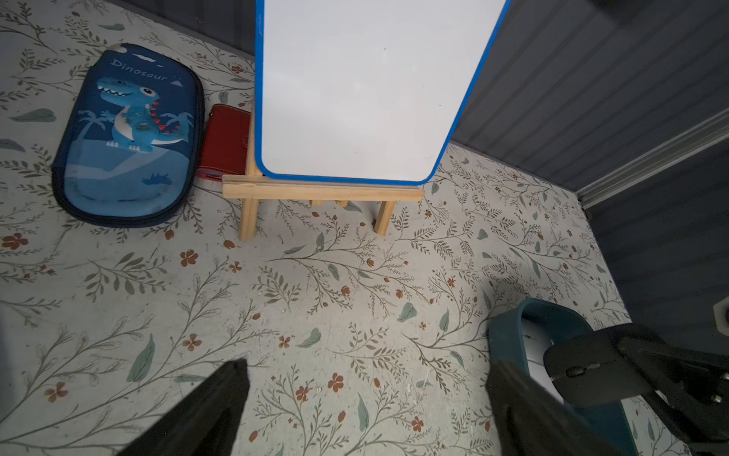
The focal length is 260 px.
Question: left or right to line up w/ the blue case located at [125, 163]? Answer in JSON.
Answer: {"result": "left"}

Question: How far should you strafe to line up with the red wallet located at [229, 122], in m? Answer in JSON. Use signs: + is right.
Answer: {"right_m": -0.176}

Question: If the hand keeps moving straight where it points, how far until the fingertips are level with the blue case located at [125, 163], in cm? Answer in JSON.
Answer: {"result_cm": 18.7}

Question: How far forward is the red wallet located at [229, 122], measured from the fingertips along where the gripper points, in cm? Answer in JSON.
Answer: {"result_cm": 29.4}

